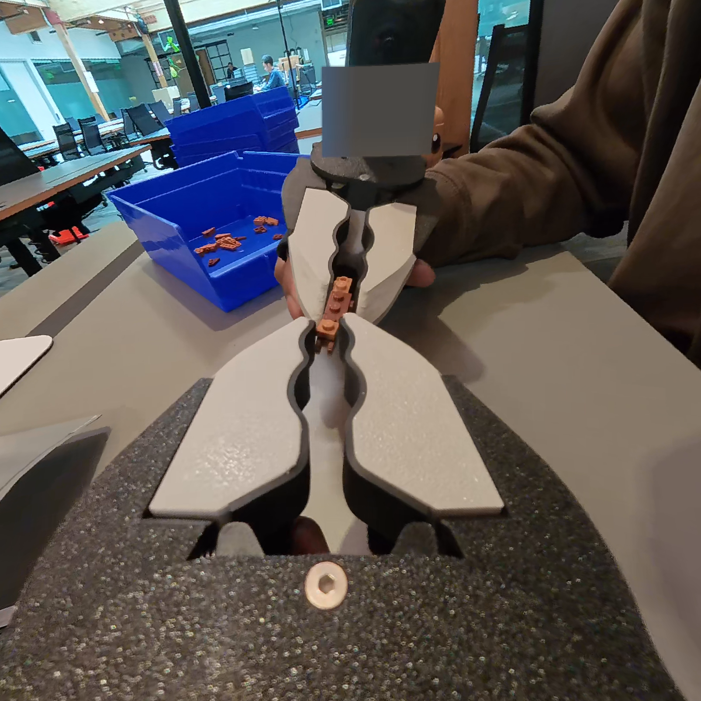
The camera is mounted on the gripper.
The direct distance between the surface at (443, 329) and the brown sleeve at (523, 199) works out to 0.160 metres.
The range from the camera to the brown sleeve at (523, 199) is 0.345 metres.
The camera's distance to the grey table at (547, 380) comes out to 0.246 metres.
